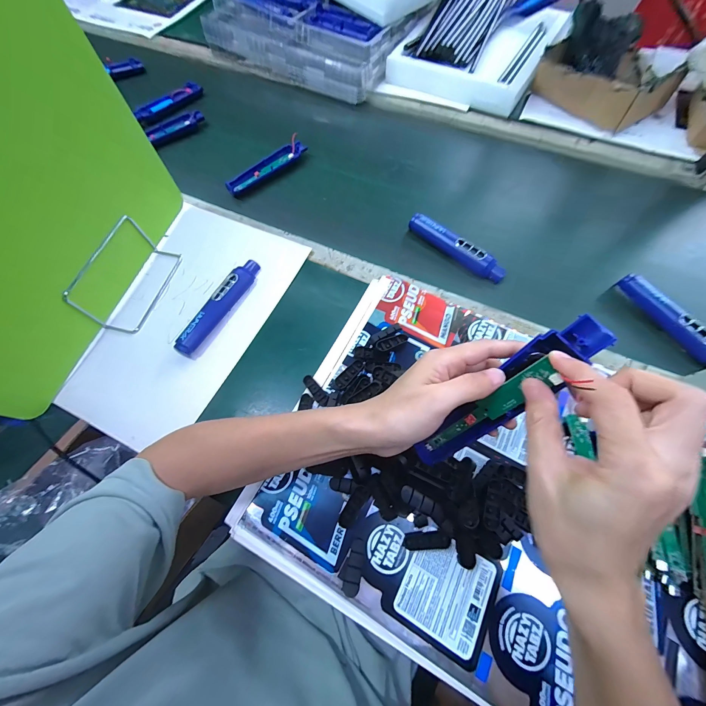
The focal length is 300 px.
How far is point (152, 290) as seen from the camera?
46.8 cm

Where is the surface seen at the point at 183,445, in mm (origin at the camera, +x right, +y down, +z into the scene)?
(-164, 89, 290)

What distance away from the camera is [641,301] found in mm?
435

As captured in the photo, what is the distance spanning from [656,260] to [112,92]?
3.118 ft

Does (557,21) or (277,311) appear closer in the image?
(277,311)

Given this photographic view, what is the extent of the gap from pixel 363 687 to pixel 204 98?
111.0cm

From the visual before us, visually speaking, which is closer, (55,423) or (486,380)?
(486,380)

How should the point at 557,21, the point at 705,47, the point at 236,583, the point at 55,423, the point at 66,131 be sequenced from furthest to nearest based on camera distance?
1. the point at 55,423
2. the point at 557,21
3. the point at 705,47
4. the point at 236,583
5. the point at 66,131

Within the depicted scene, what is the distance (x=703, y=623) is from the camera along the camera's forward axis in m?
0.281

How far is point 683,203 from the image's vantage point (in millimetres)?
572

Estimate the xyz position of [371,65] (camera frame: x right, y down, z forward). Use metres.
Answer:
(0.038, -0.600, 0.628)

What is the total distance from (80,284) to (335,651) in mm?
559

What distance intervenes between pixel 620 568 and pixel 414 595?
0.658 feet

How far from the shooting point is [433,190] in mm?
763

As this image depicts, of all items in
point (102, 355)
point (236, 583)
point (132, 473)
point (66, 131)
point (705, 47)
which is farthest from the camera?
point (705, 47)

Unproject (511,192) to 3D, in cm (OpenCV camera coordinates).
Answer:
(39.0, -39.4, 74.0)

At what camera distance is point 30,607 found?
0.602ft

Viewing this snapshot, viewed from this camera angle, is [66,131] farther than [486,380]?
Yes

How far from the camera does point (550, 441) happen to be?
195 millimetres

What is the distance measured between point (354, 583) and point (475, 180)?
844 mm

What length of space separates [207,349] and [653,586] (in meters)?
0.568

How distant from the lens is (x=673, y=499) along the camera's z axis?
0.151 meters

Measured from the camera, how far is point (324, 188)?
652 mm
